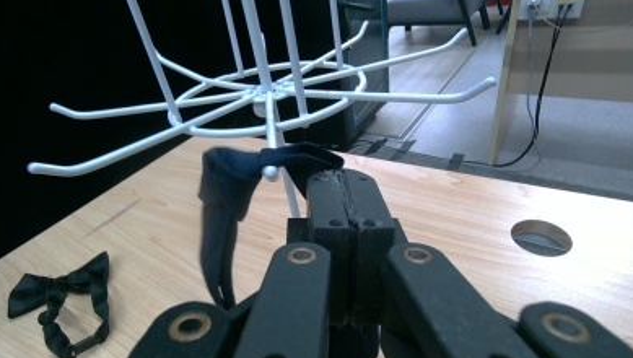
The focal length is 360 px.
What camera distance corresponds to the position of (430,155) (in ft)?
5.518

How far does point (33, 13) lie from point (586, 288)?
4.075ft

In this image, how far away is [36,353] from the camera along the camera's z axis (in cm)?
30.5

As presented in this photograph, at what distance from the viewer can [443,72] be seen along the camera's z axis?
2.534 metres

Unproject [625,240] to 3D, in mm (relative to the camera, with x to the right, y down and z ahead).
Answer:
(279, 55, 322)

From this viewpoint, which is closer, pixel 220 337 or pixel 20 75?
pixel 220 337

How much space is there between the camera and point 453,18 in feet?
9.295

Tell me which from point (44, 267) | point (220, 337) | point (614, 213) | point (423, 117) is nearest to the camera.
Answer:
point (220, 337)

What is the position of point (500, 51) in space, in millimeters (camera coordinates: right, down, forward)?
(1407, -979, 2727)

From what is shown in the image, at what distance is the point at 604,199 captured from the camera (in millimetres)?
367

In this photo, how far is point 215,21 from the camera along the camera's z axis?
4.346 ft

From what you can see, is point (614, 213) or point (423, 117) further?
point (423, 117)

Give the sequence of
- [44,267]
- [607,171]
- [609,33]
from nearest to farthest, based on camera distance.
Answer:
1. [44,267]
2. [609,33]
3. [607,171]

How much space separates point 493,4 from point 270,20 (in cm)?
322.0

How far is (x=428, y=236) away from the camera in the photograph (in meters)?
0.351

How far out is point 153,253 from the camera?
39.3 cm

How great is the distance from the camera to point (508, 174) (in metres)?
1.480

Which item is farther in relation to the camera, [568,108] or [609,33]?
[568,108]

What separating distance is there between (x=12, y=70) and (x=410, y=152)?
4.925ft

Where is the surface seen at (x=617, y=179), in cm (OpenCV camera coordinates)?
(114.6, 0.3, 135.9)

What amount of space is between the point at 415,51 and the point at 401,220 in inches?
117.68

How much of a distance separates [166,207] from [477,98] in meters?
2.078

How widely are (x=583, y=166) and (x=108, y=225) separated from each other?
5.547 feet
